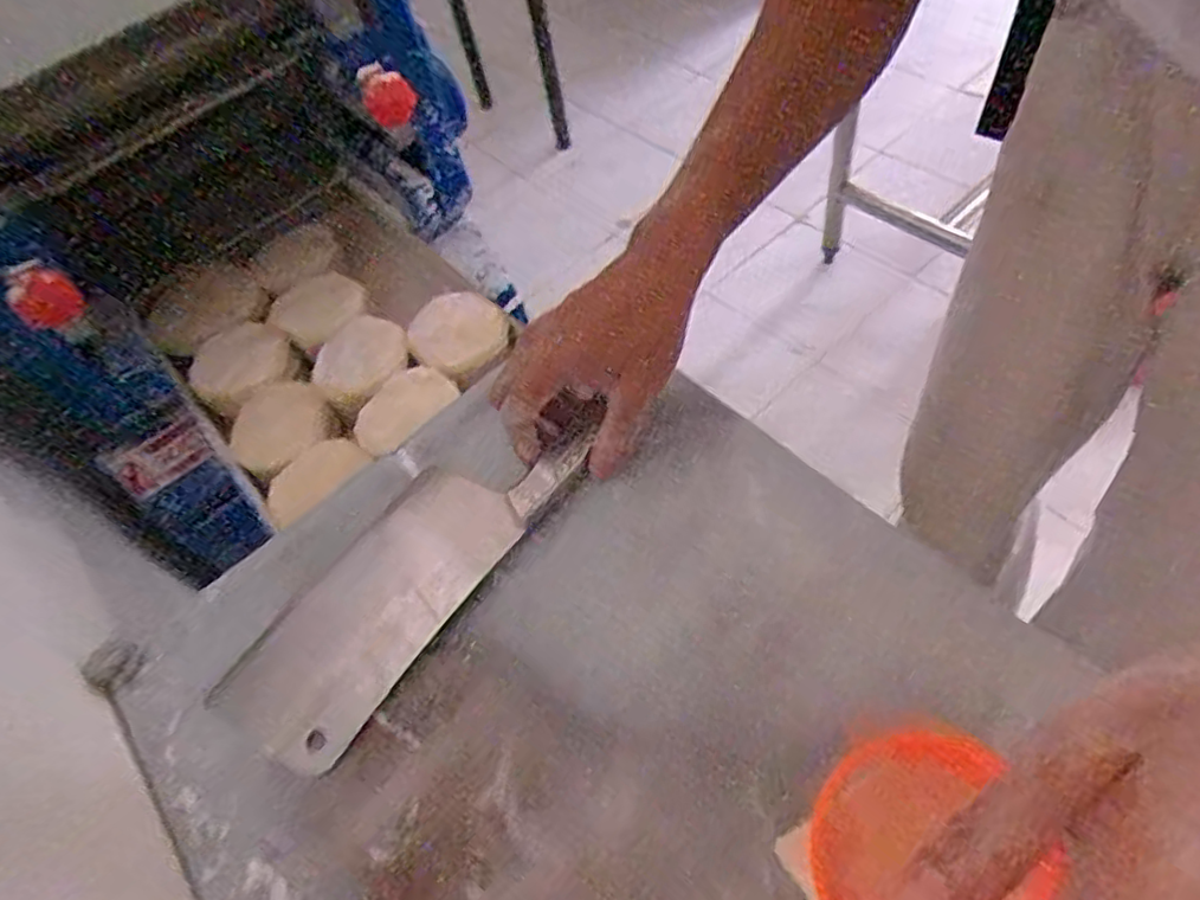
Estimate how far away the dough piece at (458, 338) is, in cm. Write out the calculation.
Edges: (420, 364), (490, 301)
Actual size ≈ 7.4 cm
Apparent size = sqrt((490 - 420)^2 + (364 - 301)^2) = 94 px
Focal length ≈ 730 px
Depth = focal length * actual size / apparent size = 730 * 7.4 / 94 = 57.5 cm
